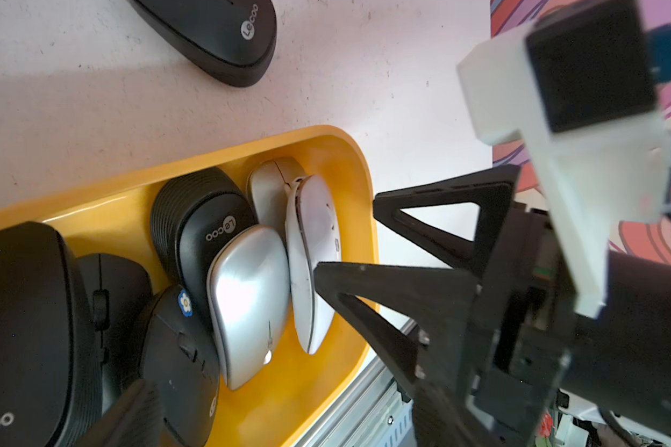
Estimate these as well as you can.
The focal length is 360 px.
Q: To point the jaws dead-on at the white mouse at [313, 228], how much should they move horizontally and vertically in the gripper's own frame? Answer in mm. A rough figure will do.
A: 19 mm right, 30 mm down.
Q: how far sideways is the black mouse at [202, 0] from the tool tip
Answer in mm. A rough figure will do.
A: 43 mm left.
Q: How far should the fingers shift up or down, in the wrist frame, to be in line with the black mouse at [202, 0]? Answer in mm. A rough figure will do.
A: 89 mm up.
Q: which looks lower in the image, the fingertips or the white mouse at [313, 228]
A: The fingertips.
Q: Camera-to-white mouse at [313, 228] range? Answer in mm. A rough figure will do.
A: 225 mm.
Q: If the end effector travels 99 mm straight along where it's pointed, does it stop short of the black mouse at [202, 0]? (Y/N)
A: Y.
